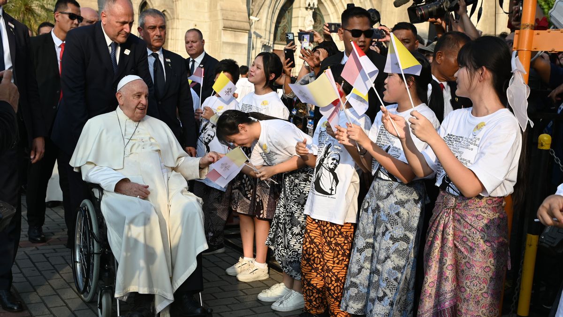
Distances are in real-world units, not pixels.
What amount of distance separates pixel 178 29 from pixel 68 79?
12.7 metres

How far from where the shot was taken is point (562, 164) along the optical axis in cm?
455

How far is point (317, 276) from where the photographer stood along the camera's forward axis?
4289 mm

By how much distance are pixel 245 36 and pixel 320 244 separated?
13.9 meters

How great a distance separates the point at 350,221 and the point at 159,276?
150 centimetres

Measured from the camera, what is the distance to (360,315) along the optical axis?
13.7 ft

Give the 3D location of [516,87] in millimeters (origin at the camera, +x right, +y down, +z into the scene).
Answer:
(1236, -375, 3012)

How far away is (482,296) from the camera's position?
128 inches

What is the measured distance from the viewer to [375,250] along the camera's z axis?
153 inches

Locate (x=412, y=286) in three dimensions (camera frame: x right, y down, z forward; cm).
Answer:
(86, 84, 378)

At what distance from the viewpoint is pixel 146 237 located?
4.30 metres

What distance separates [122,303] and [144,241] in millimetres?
856

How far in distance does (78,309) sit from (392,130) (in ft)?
9.88

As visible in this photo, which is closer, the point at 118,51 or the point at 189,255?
the point at 189,255

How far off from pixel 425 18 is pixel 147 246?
3507 mm

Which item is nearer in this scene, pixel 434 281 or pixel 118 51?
pixel 434 281

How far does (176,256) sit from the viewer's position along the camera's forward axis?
14.8ft

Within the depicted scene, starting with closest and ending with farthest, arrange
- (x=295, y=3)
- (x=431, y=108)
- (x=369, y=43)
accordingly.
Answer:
1. (x=431, y=108)
2. (x=369, y=43)
3. (x=295, y=3)

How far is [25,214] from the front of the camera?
7.65 metres

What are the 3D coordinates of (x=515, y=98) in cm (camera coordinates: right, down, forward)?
(124, -32, 304)

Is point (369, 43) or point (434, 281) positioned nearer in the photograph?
point (434, 281)

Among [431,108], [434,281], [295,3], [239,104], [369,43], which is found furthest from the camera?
[295,3]

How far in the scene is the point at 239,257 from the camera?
6258 millimetres
